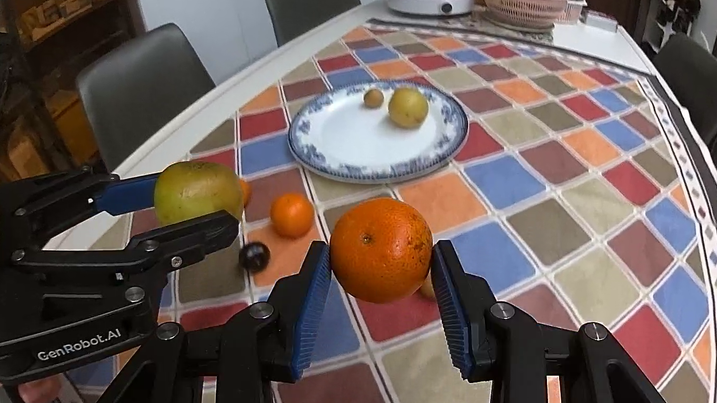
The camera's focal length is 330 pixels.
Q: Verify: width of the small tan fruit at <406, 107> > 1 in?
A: Yes
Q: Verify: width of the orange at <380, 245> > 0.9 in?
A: Yes
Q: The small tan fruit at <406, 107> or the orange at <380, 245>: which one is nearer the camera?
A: The orange
